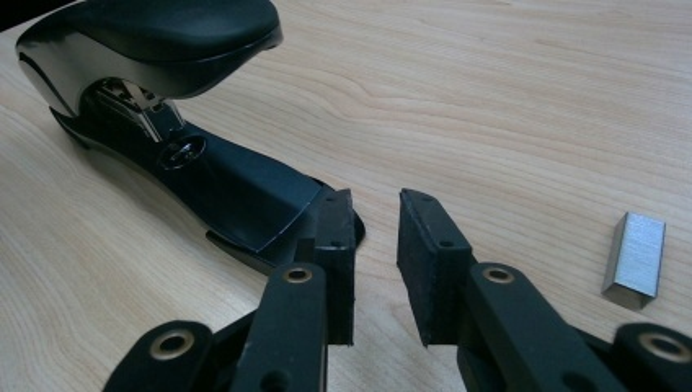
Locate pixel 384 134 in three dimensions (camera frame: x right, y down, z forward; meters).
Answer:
(0.022, -0.035, 0.204)

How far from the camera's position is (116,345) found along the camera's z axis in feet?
0.46

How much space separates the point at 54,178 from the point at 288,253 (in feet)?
0.57

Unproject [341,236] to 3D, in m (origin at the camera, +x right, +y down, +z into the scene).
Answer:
(-0.001, 0.009, 0.078)

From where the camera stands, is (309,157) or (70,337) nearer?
(70,337)

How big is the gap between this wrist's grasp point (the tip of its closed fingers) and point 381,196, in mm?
63

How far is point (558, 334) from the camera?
5.4 centimetres

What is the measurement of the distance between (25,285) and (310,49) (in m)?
0.23

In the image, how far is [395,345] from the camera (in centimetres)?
12.8

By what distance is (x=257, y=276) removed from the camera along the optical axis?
0.503 ft

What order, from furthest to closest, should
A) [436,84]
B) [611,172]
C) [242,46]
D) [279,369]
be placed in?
[436,84] > [611,172] > [242,46] > [279,369]

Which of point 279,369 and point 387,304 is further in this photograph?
point 387,304

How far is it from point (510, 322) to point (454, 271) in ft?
0.06

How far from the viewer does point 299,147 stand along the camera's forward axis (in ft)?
0.68

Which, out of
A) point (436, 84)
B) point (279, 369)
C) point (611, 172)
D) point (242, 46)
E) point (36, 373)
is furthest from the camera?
point (436, 84)

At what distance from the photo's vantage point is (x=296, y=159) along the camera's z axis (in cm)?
20.0

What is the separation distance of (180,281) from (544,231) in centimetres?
16.0

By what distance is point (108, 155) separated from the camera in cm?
21.9

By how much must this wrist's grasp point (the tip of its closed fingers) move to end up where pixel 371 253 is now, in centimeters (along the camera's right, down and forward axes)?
(0.2, 1.9, 4.2)

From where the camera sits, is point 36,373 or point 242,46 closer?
point 242,46

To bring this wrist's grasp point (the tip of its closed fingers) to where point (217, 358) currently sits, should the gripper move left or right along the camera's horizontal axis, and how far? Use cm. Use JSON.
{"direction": "left", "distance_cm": 3.0}

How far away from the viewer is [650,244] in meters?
0.13

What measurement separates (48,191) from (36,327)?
0.09 m

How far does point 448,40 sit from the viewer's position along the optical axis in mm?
267

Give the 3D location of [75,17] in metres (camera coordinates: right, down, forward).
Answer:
(-0.091, -0.060, 0.119)

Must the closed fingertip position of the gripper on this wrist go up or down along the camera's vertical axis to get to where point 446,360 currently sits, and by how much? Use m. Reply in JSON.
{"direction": "down", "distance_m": 0.051}

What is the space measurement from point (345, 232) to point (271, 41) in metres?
0.05
